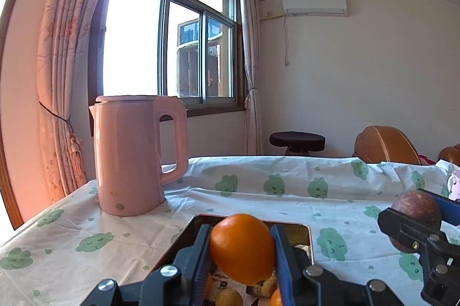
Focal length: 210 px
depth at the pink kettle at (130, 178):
337 millimetres
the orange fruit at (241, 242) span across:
32 millimetres
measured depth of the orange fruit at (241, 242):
97 millimetres
